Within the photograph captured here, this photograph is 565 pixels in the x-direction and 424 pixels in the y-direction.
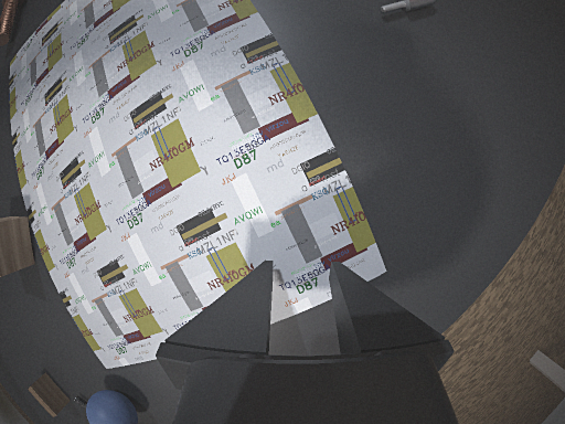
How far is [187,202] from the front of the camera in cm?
11.6

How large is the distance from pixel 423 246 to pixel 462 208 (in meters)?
0.03

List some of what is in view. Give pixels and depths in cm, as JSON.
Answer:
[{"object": "ball", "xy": [110, 409], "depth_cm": 10.7}, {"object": "block", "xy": [14, 244], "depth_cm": 10.4}, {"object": "plug", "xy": [407, 4], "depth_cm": 9.5}]

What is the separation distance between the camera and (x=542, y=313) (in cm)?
81.7

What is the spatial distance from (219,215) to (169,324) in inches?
2.85

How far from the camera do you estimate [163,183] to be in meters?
0.12

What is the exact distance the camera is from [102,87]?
10.9cm

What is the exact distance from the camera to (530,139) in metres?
0.11

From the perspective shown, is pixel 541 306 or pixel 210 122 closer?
pixel 210 122

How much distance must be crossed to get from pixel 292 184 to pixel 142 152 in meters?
0.08

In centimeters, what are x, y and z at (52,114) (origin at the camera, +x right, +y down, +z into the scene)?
(-15.8, -6.7, 11.0)

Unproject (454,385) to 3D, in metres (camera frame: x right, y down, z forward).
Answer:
(0.897, 0.908, 0.862)

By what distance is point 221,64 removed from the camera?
0.11 m

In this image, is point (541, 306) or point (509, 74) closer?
point (509, 74)

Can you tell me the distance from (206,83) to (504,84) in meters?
0.19

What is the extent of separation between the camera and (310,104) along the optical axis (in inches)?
4.33

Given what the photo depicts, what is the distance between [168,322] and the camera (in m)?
0.12
